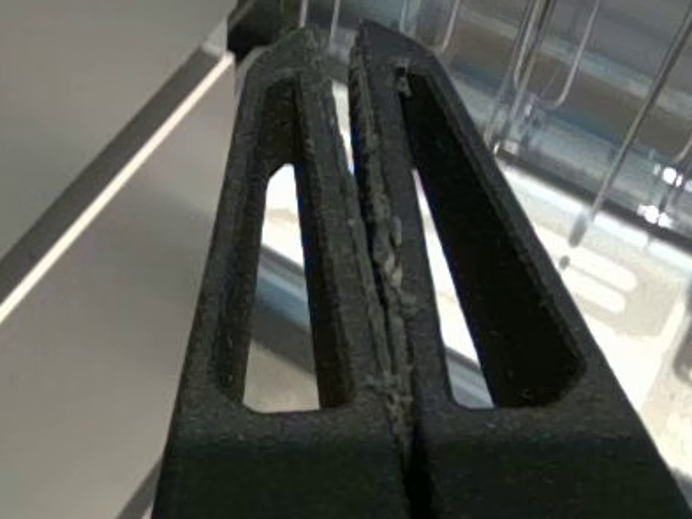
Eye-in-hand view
If you stretched a string from the point at column 41, row 168 straight to the point at column 11, row 277, how long would it be, in centimeters? Return JSON.
=> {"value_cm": 6}
Give the depth of the point at column 41, row 168 relative to the camera. In centimeters, please. Return JSON.
=> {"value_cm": 43}
How far off is the point at column 11, row 277 from whoever took this picture, in centimeters? Return JSON.
=> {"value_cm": 47}
Which has the larger distance to the camera, the point at column 76, row 259 or the point at column 659, row 361? Return JSON.
=> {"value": "point at column 659, row 361"}
